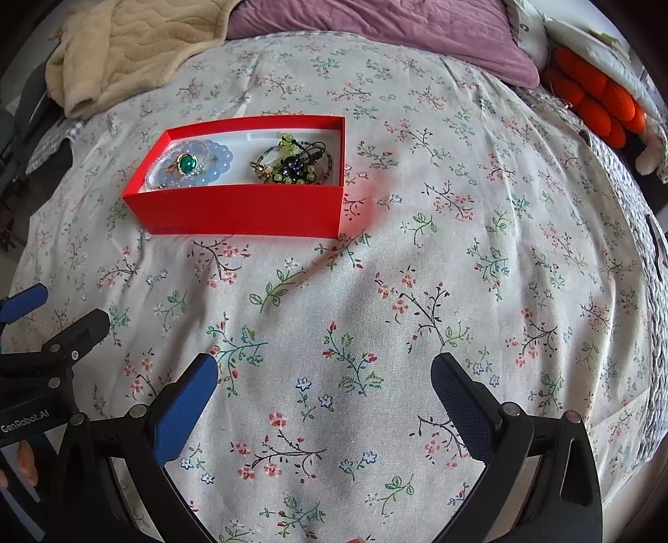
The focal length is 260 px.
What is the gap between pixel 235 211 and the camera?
0.176m

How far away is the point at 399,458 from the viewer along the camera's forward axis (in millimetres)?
133

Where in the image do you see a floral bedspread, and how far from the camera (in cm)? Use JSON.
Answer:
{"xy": [375, 292], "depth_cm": 18.0}

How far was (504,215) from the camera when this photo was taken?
21.1 cm

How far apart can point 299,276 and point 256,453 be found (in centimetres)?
13.0

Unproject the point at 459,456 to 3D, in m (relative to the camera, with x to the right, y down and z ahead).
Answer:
(0.092, 0.120, 0.130)

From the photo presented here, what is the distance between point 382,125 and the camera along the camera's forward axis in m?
0.260

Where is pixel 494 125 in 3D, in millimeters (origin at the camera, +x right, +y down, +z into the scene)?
(246, -231, 265)

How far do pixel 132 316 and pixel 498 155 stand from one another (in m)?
0.437

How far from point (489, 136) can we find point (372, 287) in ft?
0.944

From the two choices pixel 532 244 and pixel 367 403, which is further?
pixel 532 244

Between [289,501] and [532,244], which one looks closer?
[289,501]

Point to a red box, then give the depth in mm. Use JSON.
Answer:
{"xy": [238, 209], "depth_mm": 174}

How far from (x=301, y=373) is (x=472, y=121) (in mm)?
379

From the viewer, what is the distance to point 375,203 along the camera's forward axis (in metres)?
0.212

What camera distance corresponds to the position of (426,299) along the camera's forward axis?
17.9 cm

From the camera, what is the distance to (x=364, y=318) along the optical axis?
0.573ft

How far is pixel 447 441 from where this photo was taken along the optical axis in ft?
0.445

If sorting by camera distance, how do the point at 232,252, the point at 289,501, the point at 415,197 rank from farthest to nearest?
the point at 415,197 → the point at 232,252 → the point at 289,501
